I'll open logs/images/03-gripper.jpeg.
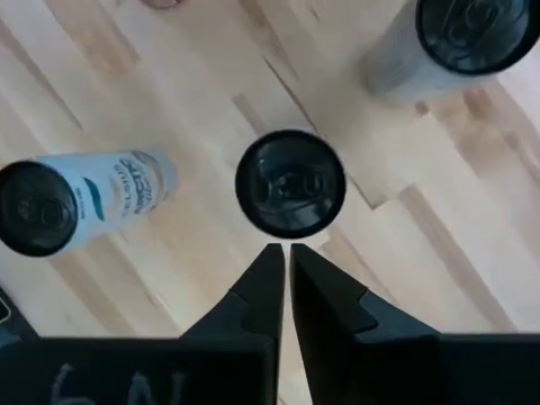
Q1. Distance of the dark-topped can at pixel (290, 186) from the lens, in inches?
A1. Its depth is about 7.1 in.

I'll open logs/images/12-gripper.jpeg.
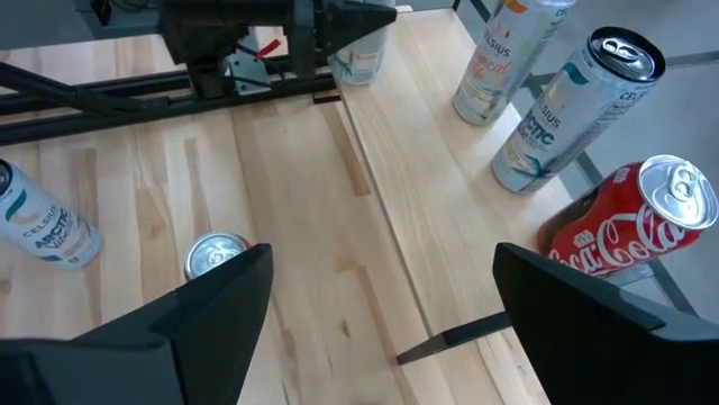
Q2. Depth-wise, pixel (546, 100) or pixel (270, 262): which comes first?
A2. Pixel (270, 262) is closest.

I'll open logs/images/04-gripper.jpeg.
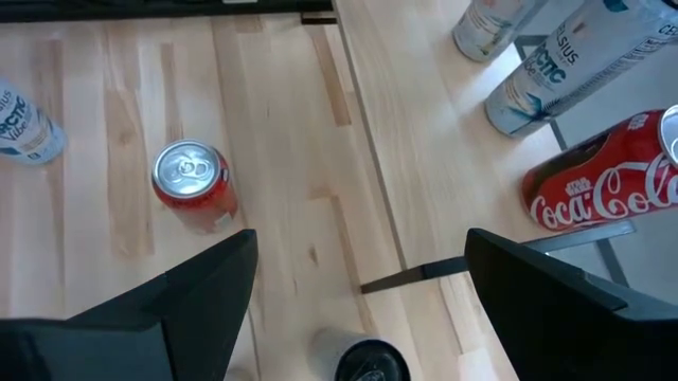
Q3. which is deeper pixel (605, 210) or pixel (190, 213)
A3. Looks like pixel (190, 213).

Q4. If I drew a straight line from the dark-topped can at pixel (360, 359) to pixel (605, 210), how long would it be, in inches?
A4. Roughly 8.0 in.

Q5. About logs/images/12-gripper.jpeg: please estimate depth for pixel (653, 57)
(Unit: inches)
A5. About 9.9 in.

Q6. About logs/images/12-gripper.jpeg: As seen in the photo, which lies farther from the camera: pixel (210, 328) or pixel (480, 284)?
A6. Pixel (480, 284), by depth.

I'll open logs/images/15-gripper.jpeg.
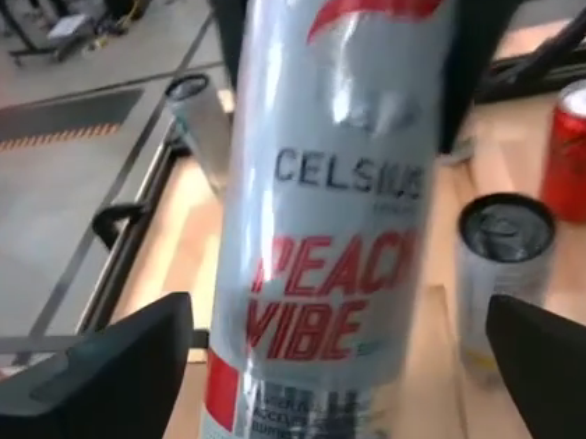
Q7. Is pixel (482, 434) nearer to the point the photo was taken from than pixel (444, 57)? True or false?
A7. false

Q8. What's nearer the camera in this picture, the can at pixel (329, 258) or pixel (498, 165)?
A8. The can at pixel (329, 258) is the nearer one.

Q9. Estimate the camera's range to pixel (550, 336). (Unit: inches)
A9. 3.2 in from the camera.

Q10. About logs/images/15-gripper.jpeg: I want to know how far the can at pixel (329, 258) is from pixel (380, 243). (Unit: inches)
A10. Roughly 0.5 in in a straight line.

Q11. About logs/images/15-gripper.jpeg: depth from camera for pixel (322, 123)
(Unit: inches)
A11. It's about 3.9 in away.

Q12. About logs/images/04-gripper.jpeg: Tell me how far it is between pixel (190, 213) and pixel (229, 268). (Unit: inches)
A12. approx 9.6 in

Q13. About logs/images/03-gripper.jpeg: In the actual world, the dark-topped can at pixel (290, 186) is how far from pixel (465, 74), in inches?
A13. 3.6 in

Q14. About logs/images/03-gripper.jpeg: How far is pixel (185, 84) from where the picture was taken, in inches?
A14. It's 12.9 in away.

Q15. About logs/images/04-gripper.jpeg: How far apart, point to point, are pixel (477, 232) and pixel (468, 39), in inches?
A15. About 12.0 in, straight-line.

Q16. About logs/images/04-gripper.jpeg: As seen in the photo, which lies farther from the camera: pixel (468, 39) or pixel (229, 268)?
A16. Pixel (468, 39) sits farther back.

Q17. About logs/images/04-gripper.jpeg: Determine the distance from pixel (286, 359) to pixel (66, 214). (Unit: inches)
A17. About 11.3 in apart.

